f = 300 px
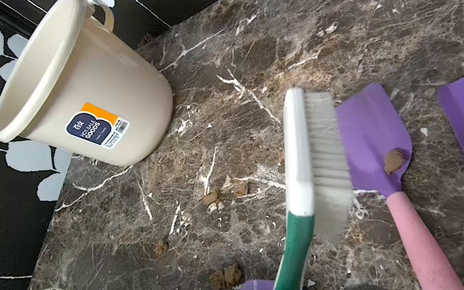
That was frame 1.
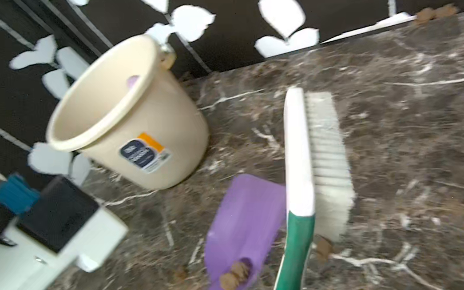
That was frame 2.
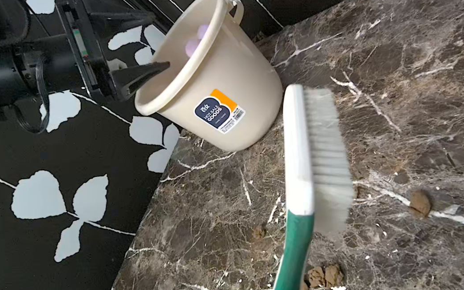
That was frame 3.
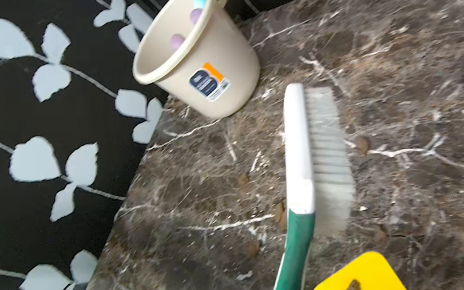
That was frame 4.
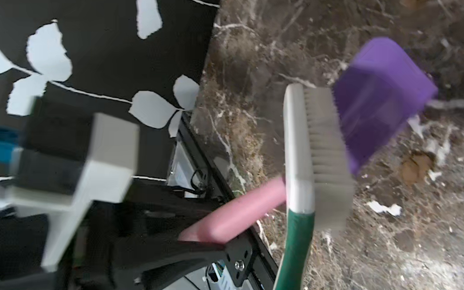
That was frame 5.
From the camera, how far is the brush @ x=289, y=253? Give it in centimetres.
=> 10.4 centimetres
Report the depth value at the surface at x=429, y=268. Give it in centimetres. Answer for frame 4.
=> 28.7 centimetres
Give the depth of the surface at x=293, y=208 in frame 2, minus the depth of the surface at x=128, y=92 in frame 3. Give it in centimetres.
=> -29.7 centimetres
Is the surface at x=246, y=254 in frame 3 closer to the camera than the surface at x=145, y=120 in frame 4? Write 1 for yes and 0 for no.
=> 1
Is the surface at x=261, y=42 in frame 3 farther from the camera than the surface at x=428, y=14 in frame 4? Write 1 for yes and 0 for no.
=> 1
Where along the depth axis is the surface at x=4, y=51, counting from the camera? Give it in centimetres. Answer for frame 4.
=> 72.2 centimetres
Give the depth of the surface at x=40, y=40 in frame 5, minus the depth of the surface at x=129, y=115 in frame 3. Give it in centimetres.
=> -24.1 centimetres
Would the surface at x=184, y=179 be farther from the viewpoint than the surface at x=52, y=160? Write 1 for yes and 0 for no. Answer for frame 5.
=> 1
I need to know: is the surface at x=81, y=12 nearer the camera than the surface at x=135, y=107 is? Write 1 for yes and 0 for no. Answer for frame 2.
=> 0
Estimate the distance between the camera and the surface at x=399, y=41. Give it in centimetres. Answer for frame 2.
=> 46.3 centimetres
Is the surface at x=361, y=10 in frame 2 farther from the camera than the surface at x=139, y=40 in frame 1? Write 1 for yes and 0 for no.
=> 0
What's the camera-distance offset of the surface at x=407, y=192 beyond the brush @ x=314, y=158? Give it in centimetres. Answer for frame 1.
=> 10.8 centimetres
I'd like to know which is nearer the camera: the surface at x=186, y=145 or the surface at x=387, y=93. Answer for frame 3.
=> the surface at x=387, y=93
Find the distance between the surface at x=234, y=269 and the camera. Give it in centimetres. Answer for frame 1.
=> 31.4 centimetres
